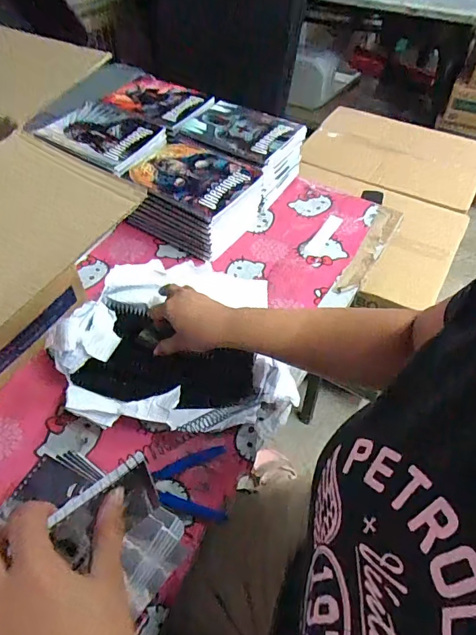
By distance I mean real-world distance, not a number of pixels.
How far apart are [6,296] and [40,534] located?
0.205 metres

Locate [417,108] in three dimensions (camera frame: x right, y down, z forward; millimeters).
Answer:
(1046, -1214, 2536)

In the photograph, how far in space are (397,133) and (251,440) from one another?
1.154 meters

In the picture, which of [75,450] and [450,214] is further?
[450,214]

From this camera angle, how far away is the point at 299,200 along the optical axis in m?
0.874

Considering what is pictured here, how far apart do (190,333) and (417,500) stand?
347mm

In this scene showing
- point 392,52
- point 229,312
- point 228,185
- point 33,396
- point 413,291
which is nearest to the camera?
point 229,312

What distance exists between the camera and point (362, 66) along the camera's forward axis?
218.8 centimetres

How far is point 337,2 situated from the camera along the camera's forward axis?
175.1 cm

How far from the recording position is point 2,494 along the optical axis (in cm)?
51.8

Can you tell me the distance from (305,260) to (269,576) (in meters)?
0.486

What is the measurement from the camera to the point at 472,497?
200 millimetres

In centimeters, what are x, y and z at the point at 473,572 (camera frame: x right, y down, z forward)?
(10.0, 10.8, 18.5)

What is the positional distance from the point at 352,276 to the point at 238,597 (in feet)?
1.648

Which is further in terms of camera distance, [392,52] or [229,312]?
[392,52]

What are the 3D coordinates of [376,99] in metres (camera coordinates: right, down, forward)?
(0.780, -1.222, 2.451)

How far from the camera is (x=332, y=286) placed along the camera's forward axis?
2.394 ft

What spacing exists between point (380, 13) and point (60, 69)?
157.2 centimetres

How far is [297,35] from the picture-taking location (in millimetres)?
1937

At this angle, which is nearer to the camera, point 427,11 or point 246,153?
point 246,153

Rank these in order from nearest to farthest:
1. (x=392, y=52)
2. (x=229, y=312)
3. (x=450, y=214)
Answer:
(x=229, y=312)
(x=450, y=214)
(x=392, y=52)

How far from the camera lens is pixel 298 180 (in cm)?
89.4

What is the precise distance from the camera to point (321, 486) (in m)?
0.279
